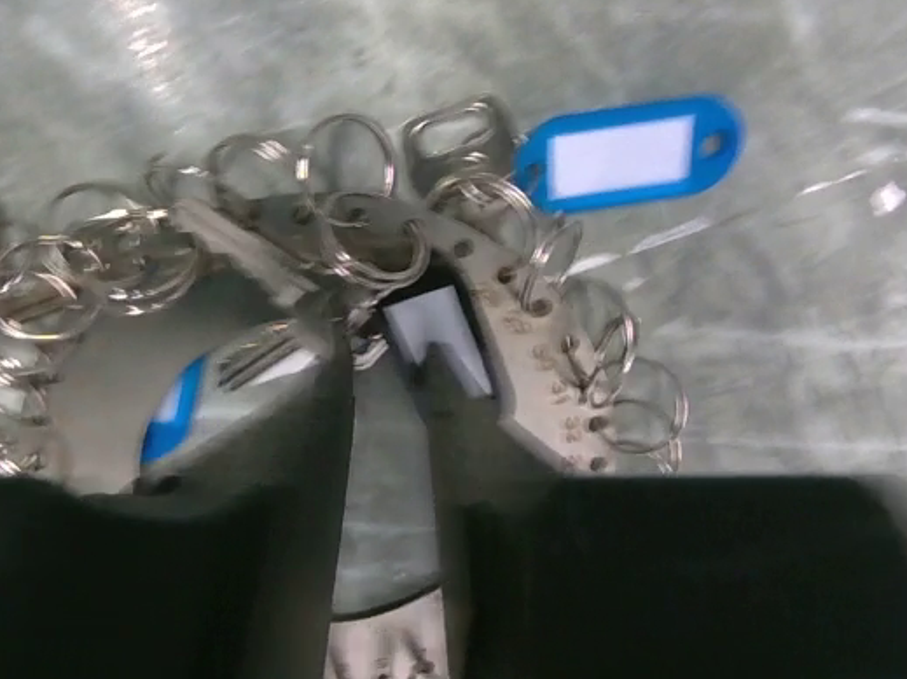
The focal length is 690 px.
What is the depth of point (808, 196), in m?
0.155
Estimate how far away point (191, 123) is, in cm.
14.2
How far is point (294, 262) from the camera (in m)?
0.137
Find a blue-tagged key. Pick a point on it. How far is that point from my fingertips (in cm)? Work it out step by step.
Where the fingertips would meet: at (386, 357), depth ~ 14.9 cm
Blue-tagged key: at (664, 149), depth ~ 14.6 cm
Forward = object depth - fingertip depth = 14.6 - 14.9 = -0.3 cm
Right of the fingertips ~ 5.9 cm
Down from the fingertips ~ -4.5 cm
Straight-line distance = sqrt(forward**2 + right**2 + down**2) = sqrt((-0.3)**2 + 5.9**2 + (-4.5)**2) = 7.4 cm
